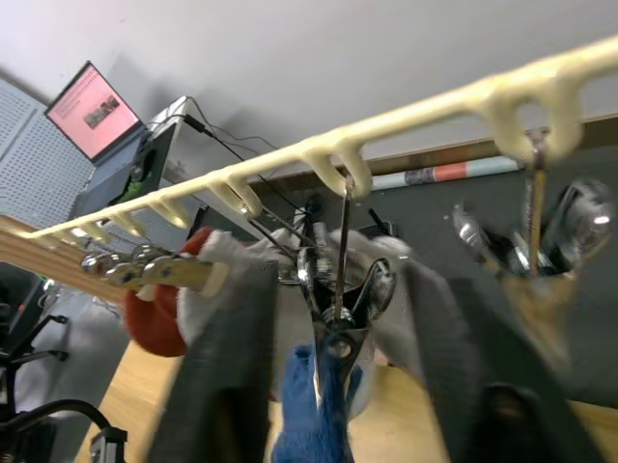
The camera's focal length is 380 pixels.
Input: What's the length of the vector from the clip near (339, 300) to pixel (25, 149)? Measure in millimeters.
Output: Looks like 1784 mm.
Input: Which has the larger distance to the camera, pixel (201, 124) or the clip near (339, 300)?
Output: Pixel (201, 124) is the more distant one.
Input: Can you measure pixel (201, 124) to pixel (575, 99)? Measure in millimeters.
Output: My estimate is 1108 mm.
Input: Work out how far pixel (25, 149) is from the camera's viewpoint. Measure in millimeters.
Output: About 1457 mm from the camera.
